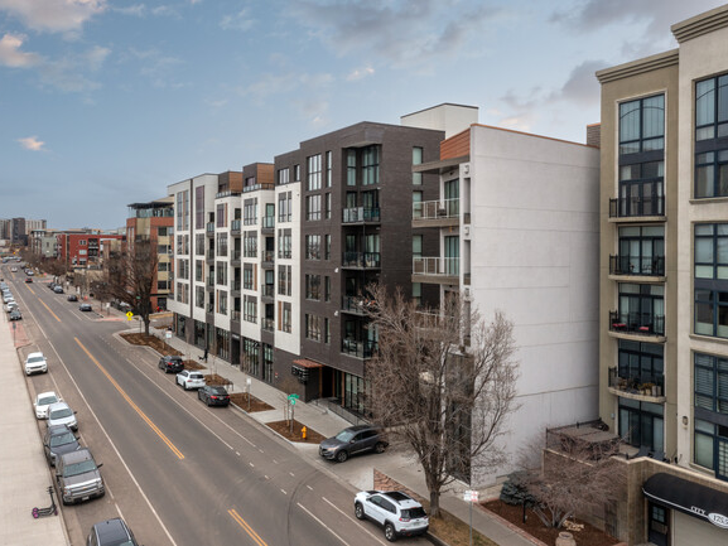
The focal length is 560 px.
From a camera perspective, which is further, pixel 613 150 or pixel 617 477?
pixel 613 150

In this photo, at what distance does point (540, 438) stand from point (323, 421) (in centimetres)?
1506

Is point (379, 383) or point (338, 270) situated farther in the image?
point (338, 270)

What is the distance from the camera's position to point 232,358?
55.4 metres

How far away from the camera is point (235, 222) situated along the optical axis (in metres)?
54.8

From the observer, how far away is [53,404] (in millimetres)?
36042

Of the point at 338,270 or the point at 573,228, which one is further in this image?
the point at 338,270

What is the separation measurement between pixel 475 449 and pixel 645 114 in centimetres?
1728

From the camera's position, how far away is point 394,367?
77.1ft

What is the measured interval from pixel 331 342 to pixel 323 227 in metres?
8.18

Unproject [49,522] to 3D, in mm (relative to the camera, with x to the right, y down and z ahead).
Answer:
(-12369, 9836, 22245)

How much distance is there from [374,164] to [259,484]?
21.4 meters

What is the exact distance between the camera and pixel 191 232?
66.9 metres

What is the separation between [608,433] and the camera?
1047 inches

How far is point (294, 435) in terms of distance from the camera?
34.3m

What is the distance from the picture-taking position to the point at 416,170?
101 ft

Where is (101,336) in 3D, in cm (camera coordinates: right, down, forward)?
(-3223, 775, 6929)

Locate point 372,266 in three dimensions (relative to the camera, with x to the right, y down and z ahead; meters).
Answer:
(0.57, -0.41, 36.40)

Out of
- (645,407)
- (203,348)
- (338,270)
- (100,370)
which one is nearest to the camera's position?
(645,407)

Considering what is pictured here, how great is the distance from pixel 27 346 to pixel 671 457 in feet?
201

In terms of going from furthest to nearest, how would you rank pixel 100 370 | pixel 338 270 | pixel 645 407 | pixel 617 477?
1. pixel 100 370
2. pixel 338 270
3. pixel 645 407
4. pixel 617 477

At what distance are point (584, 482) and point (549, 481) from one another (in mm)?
1364

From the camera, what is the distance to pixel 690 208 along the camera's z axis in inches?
911
